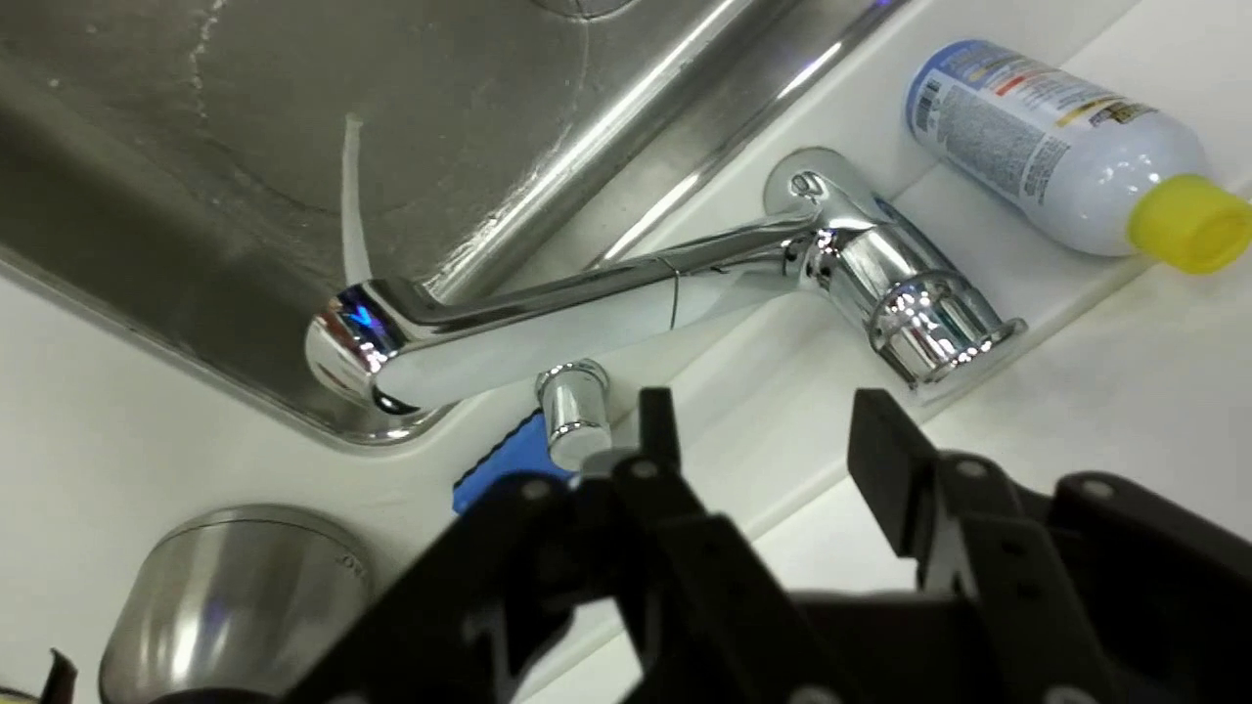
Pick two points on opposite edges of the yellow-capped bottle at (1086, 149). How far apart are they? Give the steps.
Physical size ≈ 6.6 cm
Opposite edges: (1051, 236), (1110, 91)
Apparent size = sqrt((1110 - 1051)^2 + (236 - 91)^2) = 157 px
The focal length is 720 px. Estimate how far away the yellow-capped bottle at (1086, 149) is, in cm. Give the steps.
Depth = focal length * physical size / apparent size = 720 * 6.6 / 157 = 30.3 cm
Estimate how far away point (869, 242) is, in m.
0.353
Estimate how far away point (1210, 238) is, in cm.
27.6
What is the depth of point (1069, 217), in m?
0.314
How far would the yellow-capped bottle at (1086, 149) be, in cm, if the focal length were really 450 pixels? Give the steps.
Depth = focal length * physical size / apparent size = 450 * 6.6 / 157 = 18.9 cm
